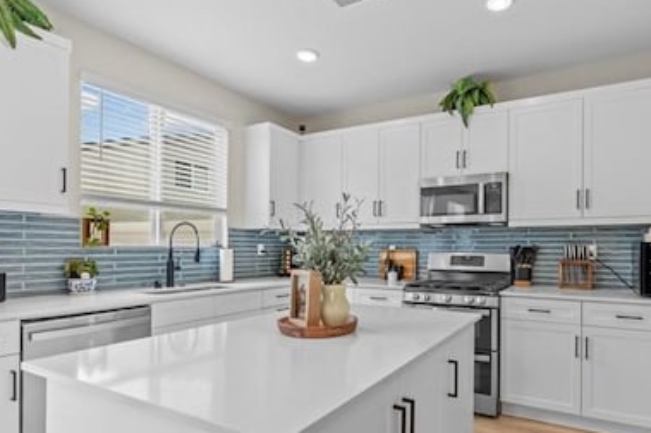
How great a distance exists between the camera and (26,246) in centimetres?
297

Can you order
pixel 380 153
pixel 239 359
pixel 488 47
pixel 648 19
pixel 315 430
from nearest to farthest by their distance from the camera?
1. pixel 315 430
2. pixel 239 359
3. pixel 648 19
4. pixel 488 47
5. pixel 380 153

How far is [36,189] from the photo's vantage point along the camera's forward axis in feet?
9.04

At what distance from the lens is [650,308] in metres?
2.45

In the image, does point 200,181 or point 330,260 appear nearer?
point 330,260

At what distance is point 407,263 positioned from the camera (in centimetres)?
426

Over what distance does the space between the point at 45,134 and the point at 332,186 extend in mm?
2424

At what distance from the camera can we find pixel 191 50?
3.61 metres

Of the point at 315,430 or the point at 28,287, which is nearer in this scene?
the point at 315,430

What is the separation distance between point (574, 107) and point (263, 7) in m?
2.36

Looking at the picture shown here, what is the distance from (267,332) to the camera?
1722mm

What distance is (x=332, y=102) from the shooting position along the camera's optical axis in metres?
4.67

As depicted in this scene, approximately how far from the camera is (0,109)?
2.62m

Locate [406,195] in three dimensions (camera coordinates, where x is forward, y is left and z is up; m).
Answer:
(3.99, -0.80, 0.20)

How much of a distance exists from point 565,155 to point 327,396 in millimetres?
2978

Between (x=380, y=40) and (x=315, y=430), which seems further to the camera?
(x=380, y=40)

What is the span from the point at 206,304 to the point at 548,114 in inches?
119

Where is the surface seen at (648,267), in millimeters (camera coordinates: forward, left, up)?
(2558, -2201, -343)

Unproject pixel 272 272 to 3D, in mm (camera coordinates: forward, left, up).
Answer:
(4876, 541, -636)

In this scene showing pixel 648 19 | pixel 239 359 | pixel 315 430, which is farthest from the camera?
pixel 648 19

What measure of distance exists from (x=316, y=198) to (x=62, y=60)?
2.41m

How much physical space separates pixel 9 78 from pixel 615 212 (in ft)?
12.8

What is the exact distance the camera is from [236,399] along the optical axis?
98cm
